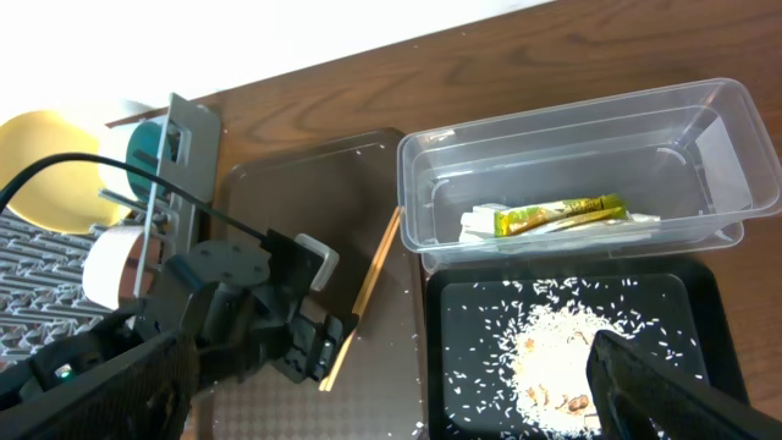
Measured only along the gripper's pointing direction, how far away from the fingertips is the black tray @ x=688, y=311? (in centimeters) 24.0
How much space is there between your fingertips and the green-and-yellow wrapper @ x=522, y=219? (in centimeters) 36.3
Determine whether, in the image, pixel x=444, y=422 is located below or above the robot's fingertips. Below.
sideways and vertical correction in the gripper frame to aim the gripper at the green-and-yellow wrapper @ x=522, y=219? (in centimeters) right: 14.3; down: 10.7
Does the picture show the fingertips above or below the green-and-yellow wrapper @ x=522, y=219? Below.
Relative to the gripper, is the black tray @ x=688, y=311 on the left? No.
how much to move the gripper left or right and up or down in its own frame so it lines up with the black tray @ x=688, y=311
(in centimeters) right: 29.1; down: 16.9
